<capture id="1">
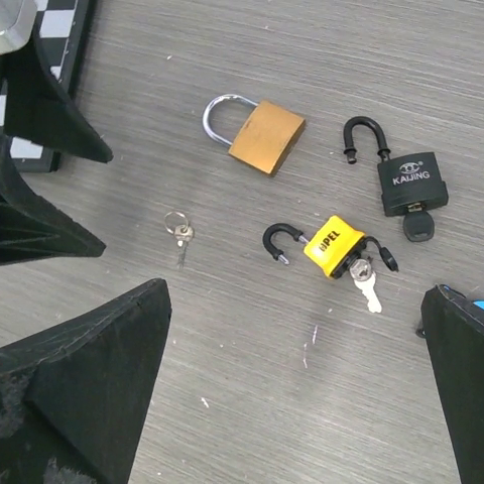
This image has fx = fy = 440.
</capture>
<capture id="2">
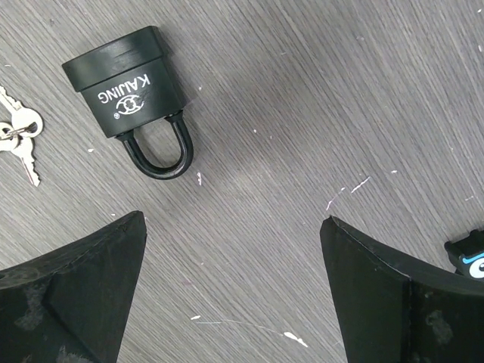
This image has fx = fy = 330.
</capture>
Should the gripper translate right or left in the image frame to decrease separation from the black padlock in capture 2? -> left
